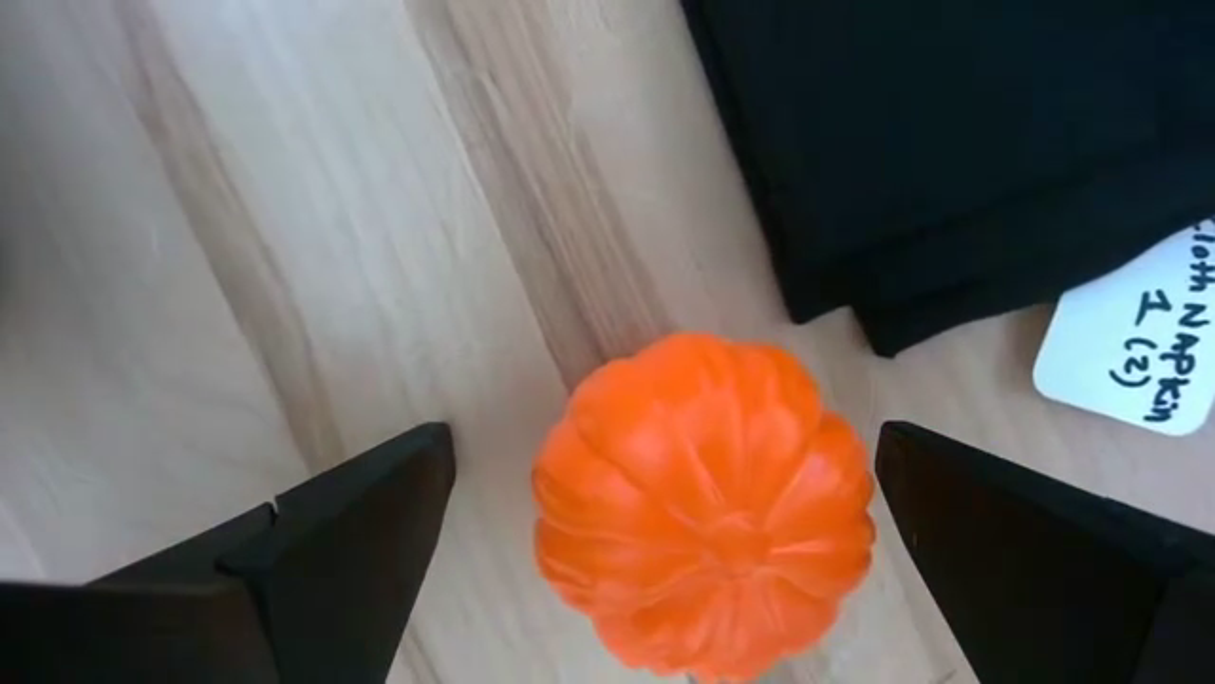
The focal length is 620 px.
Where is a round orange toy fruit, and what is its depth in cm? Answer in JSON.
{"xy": [703, 483], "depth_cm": 7.8}
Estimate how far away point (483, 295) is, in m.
0.10
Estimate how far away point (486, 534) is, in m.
0.11
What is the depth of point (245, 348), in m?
0.10
